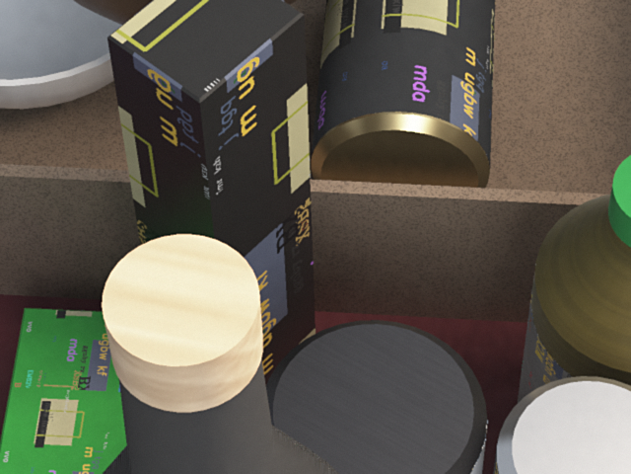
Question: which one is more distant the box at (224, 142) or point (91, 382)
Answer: My answer is point (91, 382).

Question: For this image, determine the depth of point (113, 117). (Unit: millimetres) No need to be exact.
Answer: I'd estimate 780 mm.

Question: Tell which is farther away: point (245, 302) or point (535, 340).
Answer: I'd go with point (535, 340).

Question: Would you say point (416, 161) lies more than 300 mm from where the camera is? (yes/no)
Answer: Yes.

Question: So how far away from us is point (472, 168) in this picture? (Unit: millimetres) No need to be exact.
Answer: Its depth is about 710 mm.

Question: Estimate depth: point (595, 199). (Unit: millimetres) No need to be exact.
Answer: The camera is 612 mm from point (595, 199).

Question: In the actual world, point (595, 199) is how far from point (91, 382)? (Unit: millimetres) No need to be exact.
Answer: roughly 183 mm

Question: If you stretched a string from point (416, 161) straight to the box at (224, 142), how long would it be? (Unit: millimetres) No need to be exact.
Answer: roughly 159 mm

